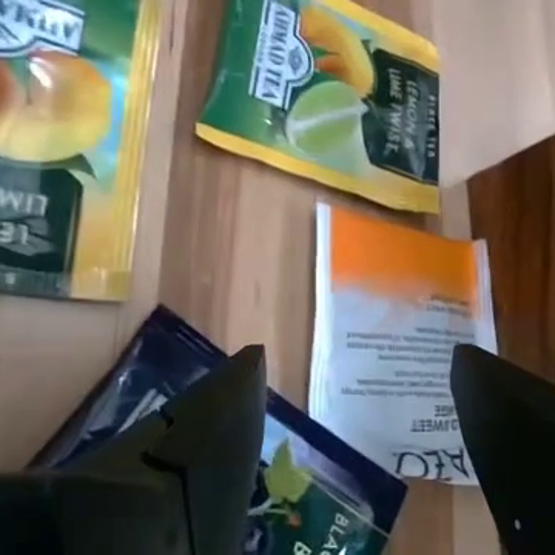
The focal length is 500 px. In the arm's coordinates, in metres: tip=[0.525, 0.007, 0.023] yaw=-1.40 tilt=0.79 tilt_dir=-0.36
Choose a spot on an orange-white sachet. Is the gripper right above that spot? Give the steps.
Orange-white sachet: pixel (401, 347)
Where the gripper would land: (319, 375)
Error right in the picture ≈ 0.026 m
Error up in the picture ≈ 0.009 m
Picture right, in the arm's axes = (cos(yaw), sin(yaw)) = (cos(-1.40), sin(-1.40)) = (0.170, -0.985)
Picture up, in the arm's axes = (-sin(yaw), cos(yaw)) = (0.985, 0.170)
Move = error right × picture right + error up × picture up = 0.026 × (0.170, -0.985) + 0.009 × (0.985, 0.170) = (0.013, -0.024) m
Target = tip + move = (0.525, 0.007) + (0.013, -0.024) = (0.538, -0.017) m
Distance to move = √(0.013² + (-0.024)²) = 0.027 m
Lined up (within 0.02 m)? 0.027 ≥ 0.02, so no
